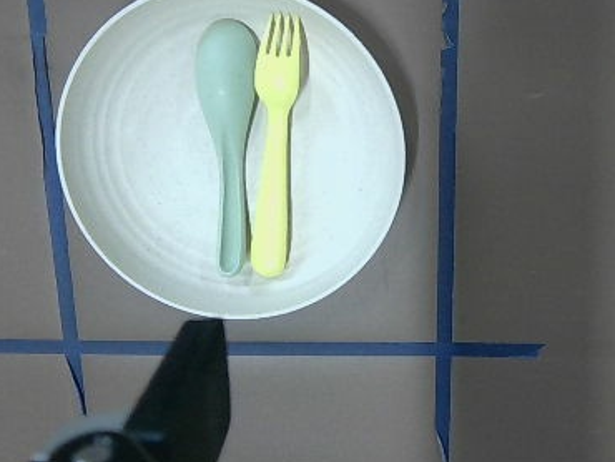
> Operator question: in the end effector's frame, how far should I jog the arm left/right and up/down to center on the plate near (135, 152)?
17.8 cm to the left and 2.7 cm down
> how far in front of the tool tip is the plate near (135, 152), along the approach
Approx. 30.2 cm
